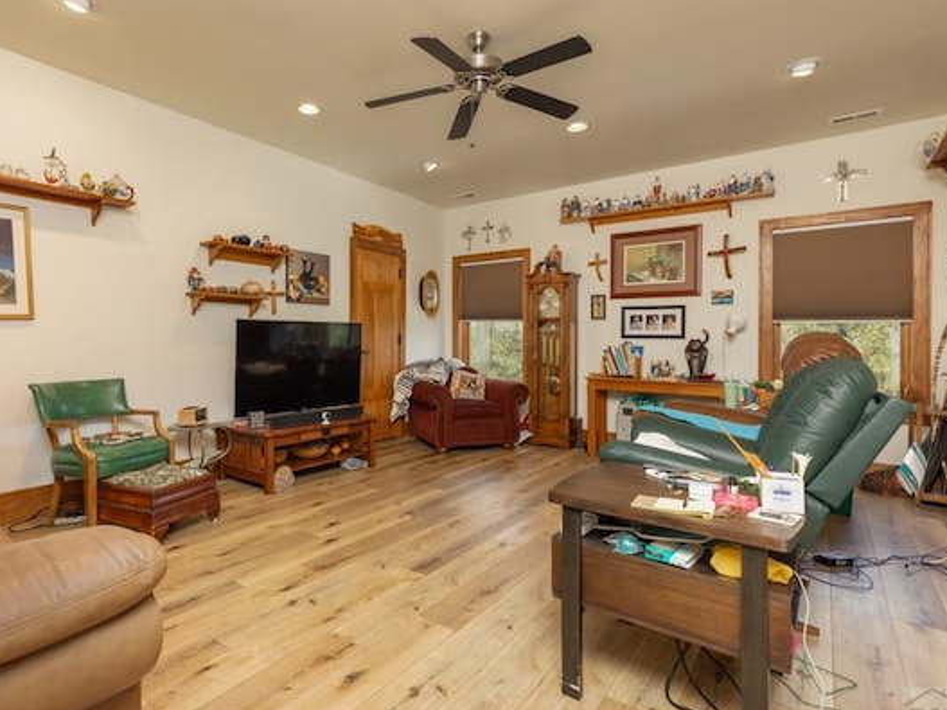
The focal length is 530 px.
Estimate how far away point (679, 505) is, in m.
1.49
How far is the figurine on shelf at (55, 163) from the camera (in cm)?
320.7
